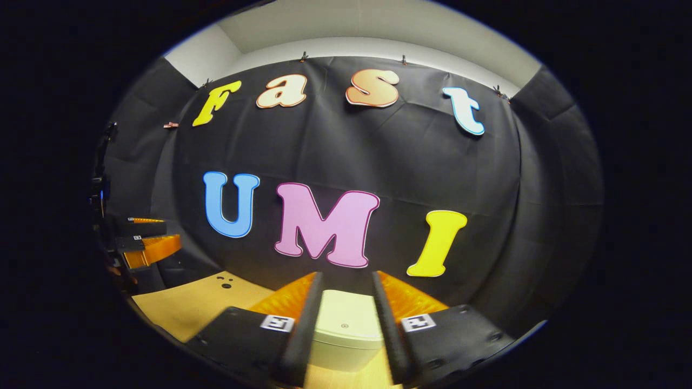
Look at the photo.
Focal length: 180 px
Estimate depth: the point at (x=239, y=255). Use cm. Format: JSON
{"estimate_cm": 64.8}
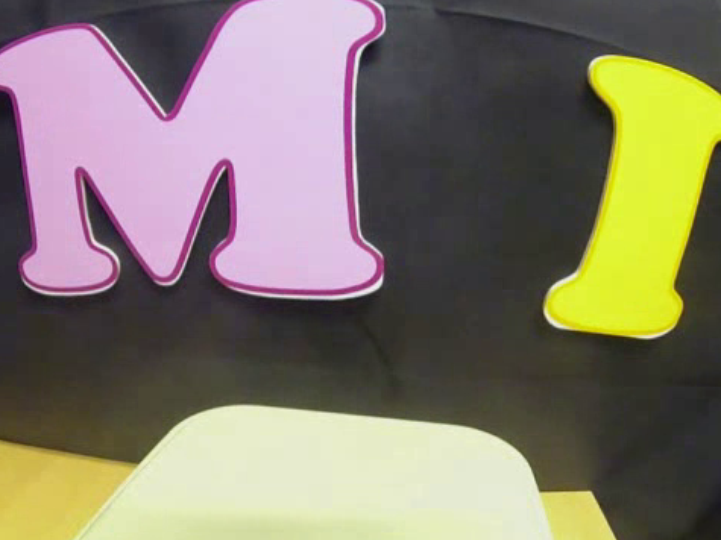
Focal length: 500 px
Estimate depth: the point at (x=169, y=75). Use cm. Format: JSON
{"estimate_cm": 34.6}
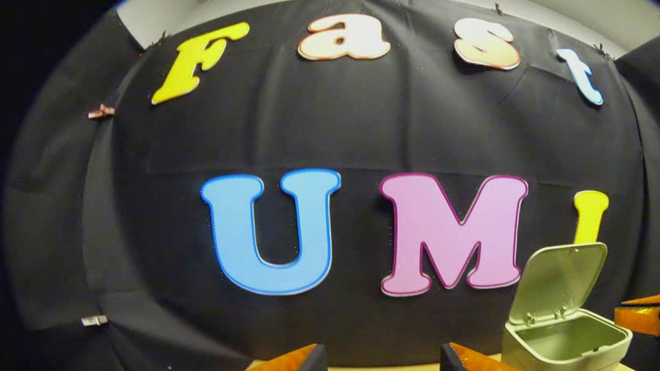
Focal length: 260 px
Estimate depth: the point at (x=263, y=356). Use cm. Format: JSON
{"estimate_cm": 59.1}
